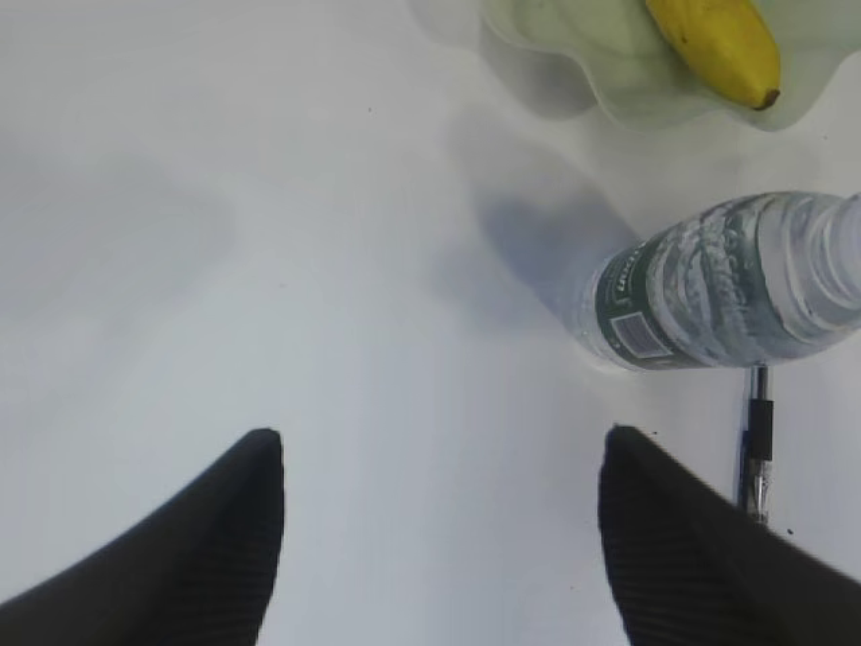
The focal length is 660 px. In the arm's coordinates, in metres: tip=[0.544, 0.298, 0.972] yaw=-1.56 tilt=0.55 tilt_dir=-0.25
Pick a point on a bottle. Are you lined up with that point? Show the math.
Bottle: pixel (751, 283)
Going straight down, the gripper lands at: (370, 436)
Error right in the picture ≈ 0.109 m
Error up in the picture ≈ 0.053 m
Picture right, in the arm's axes = (cos(yaw), sin(yaw)) = (cos(-1.56), sin(-1.56)) = (0.011, -1.000)
Picture up, in the arm's axes = (-sin(yaw), cos(yaw)) = (1.000, 0.011)
Move = error right · picture right + error up · picture up = 0.109 · (0.011, -1.000) + 0.053 · (1.000, 0.011) = (0.054, -0.108) m
Goal = tip + move = (0.544, 0.298) + (0.054, -0.108) = (0.598, 0.190) m
Distance to move = √(0.054² + (-0.108)²) = 0.121 m
Lined up (within 0.02 m)? 0.121 ≥ 0.02, so no
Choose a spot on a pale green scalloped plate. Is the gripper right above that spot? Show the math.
Pale green scalloped plate: pixel (641, 81)
Going straight down, the gripper lands at: (370, 436)
Error right in the picture ≈ 0.138 m
Error up in the picture ≈ 0.187 m
Picture right, in the arm's axes = (cos(yaw), sin(yaw)) = (cos(-1.56), sin(-1.56)) = (0.011, -1.000)
Picture up, in the arm's axes = (-sin(yaw), cos(yaw)) = (1.000, 0.011)
Move = error right · picture right + error up · picture up = 0.138 · (0.011, -1.000) + 0.187 · (1.000, 0.011) = (0.189, -0.136) m
Goal = tip + move = (0.544, 0.298) + (0.189, -0.136) = (0.733, 0.162) m
Distance to move = √(0.189² + (-0.136)²) = 0.233 m
Lined up (within 0.02 m)? 0.233 ≥ 0.02, so no
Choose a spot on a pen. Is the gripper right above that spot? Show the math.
Pen: pixel (758, 438)
Going straight down, the gripper lands at: (370, 436)
Error right in the picture ≈ 0.192 m
Error up in the picture ≈ 0.001 m
Picture right, in the arm's axes = (cos(yaw), sin(yaw)) = (cos(-1.56), sin(-1.56)) = (0.011, -1.000)
Picture up, in the arm's axes = (-sin(yaw), cos(yaw)) = (1.000, 0.011)
Move = error right · picture right + error up · picture up = 0.192 · (0.011, -1.000) + 0.001 · (1.000, 0.011) = (0.003, -0.192) m
Goal = tip + move = (0.544, 0.298) + (0.003, -0.192) = (0.547, 0.106) m
Distance to move = √(0.003² + (-0.192)²) = 0.192 m
Lined up (within 0.02 m)? 0.192 ≥ 0.02, so no
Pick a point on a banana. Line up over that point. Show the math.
Banana: pixel (721, 37)
Going straight down, the gripper lands at: (370, 436)
Error right in the picture ≈ 0.158 m
Error up in the picture ≈ 0.188 m
Picture right, in the arm's axes = (cos(yaw), sin(yaw)) = (cos(-1.56), sin(-1.56)) = (0.011, -1.000)
Picture up, in the arm's axes = (-sin(yaw), cos(yaw)) = (1.000, 0.011)
Move = error right · picture right + error up · picture up = 0.158 · (0.011, -1.000) + 0.188 · (1.000, 0.011) = (0.190, -0.156) m
Goal = tip + move = (0.544, 0.298) + (0.190, -0.156) = (0.734, 0.142) m
Distance to move = √(0.190² + (-0.156)²) = 0.246 m
Lined up already (within 0.02 m)? 0.246 ≥ 0.02, so no
